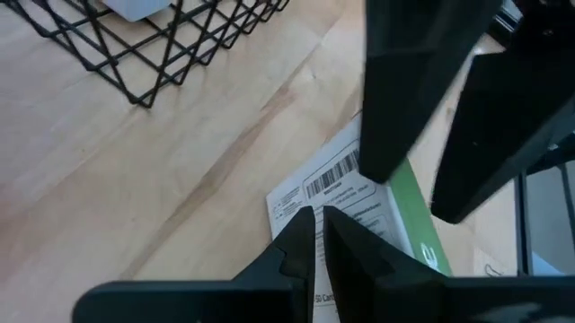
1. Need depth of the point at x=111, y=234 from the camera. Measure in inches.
Around 4.9 in.
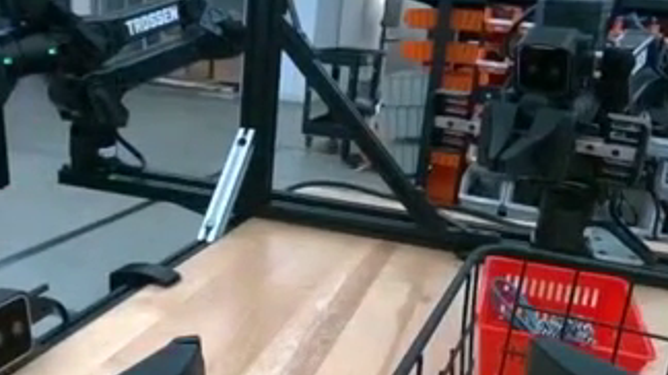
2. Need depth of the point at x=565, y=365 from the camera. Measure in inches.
Around 3.5 in.
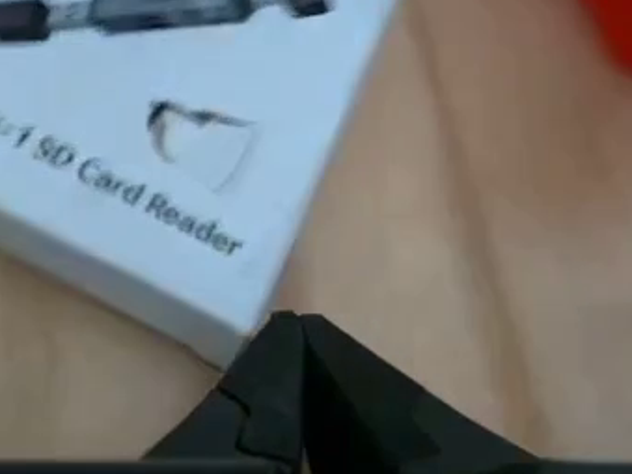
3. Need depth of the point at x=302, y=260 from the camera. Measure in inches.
Around 5.0 in.
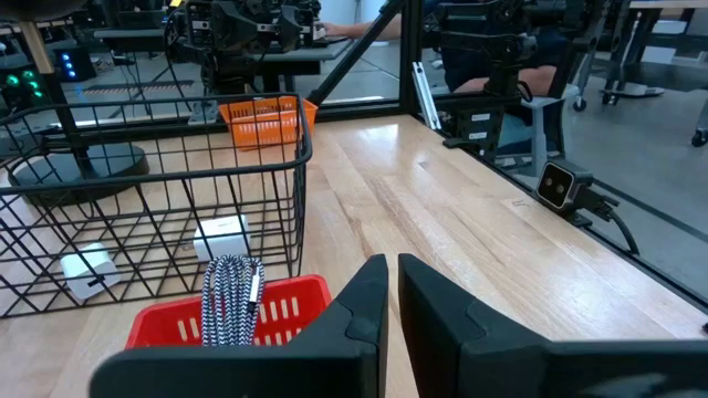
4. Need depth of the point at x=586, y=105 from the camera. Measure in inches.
Around 153.6 in.
